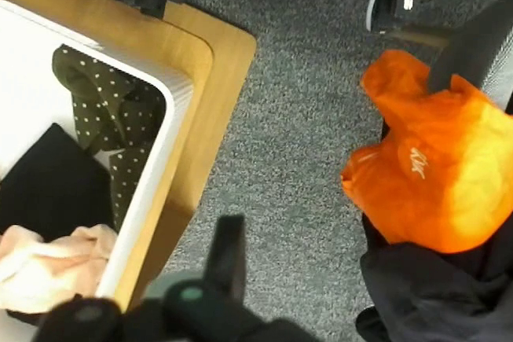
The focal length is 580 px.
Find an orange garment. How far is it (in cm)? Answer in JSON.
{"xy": [435, 183], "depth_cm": 54.2}
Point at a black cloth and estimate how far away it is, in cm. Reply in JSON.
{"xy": [470, 307], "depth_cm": 49.1}
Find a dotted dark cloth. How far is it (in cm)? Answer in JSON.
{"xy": [118, 103], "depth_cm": 56.1}
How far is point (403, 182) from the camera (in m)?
0.60
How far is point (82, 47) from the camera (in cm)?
49.3
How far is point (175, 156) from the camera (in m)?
0.65
